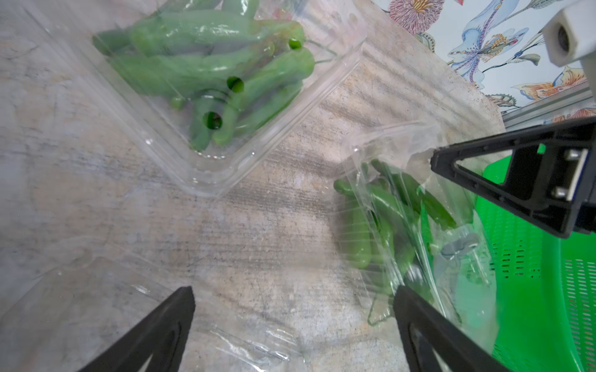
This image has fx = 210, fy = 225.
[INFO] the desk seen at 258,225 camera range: 16 cm
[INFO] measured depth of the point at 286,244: 17 cm
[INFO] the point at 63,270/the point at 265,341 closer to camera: The point at 63,270
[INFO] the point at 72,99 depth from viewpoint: 12 cm
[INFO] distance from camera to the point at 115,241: 12 cm
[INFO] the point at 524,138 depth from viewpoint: 12 cm
